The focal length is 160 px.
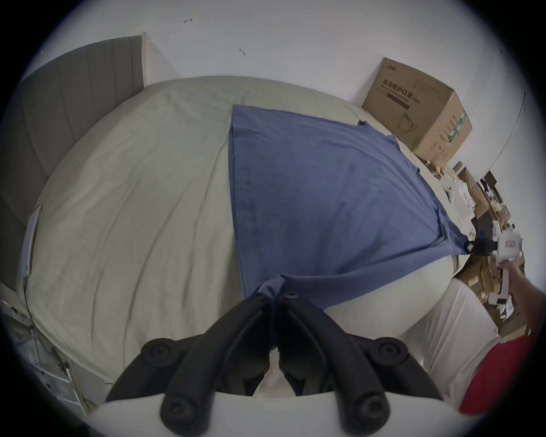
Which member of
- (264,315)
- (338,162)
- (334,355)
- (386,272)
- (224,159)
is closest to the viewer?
(334,355)

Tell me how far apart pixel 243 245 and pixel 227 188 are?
81 mm

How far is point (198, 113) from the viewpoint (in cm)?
31.1

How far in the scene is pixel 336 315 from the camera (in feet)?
0.50

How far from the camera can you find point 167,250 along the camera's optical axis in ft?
0.47

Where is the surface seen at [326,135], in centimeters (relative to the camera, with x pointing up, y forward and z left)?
(20.4, 34.8, -13.1)

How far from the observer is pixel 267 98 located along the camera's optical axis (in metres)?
0.46

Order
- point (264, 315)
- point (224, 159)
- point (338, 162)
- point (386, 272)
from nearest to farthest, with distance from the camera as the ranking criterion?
point (264, 315)
point (386, 272)
point (224, 159)
point (338, 162)

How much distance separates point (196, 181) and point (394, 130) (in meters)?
1.12

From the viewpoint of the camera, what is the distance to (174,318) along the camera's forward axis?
111 millimetres

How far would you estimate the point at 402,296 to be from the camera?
6.73 inches

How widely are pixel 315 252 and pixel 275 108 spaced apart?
0.43 metres

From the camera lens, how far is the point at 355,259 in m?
0.18

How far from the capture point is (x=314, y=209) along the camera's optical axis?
0.703 feet

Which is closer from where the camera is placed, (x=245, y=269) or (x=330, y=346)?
(x=330, y=346)

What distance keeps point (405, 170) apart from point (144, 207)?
0.62m

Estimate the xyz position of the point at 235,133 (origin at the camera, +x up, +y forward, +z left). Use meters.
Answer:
(0.165, 0.277, 0.072)

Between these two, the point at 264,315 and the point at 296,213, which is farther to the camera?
the point at 296,213

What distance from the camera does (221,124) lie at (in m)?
0.29

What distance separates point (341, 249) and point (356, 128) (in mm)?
463

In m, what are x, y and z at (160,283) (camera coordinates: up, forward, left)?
(-0.062, 0.124, 0.109)

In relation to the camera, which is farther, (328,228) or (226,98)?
(226,98)
